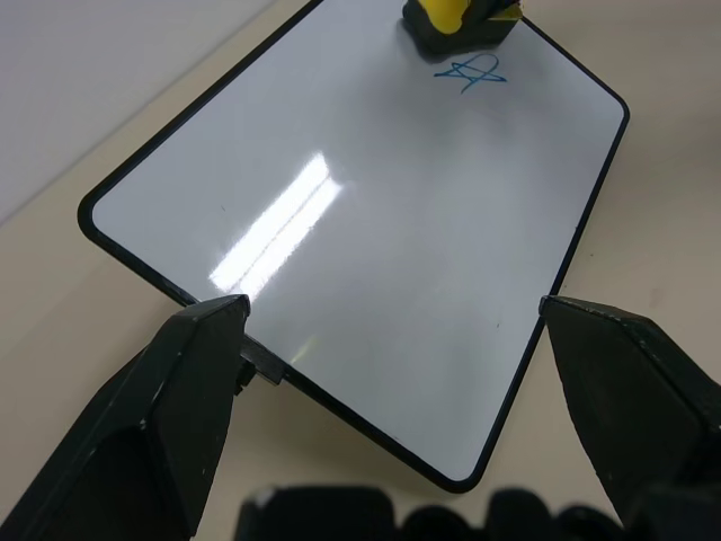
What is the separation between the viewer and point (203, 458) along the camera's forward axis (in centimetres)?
7.4

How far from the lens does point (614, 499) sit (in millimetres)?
74

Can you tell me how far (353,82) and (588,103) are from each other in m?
0.17

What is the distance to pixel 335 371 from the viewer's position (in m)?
0.18

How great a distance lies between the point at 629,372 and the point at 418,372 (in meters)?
0.12

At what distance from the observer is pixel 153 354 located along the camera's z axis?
2.74 inches

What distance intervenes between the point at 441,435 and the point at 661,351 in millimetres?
128

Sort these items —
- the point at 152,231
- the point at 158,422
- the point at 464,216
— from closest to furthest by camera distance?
the point at 158,422
the point at 152,231
the point at 464,216

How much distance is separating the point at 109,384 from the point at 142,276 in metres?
0.10

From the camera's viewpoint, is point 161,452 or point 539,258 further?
point 539,258

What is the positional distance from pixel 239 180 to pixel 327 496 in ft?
0.49

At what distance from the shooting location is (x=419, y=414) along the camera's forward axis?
0.607ft

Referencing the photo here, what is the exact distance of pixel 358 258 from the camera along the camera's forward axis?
0.20m

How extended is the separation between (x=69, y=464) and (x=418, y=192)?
0.19 m

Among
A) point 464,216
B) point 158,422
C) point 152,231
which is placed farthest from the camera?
point 464,216

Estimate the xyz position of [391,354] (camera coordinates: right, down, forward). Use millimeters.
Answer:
(13, 35, 189)

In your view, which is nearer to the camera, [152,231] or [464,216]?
[152,231]

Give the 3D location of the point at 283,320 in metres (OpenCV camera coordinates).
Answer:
(-0.030, 0.019, 0.176)

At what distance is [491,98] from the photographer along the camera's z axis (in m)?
0.25

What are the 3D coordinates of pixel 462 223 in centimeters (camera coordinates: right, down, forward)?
(5.1, -2.4, 22.1)

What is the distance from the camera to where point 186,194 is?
171mm

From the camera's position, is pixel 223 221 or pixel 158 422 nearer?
pixel 158 422

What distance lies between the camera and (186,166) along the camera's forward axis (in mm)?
174
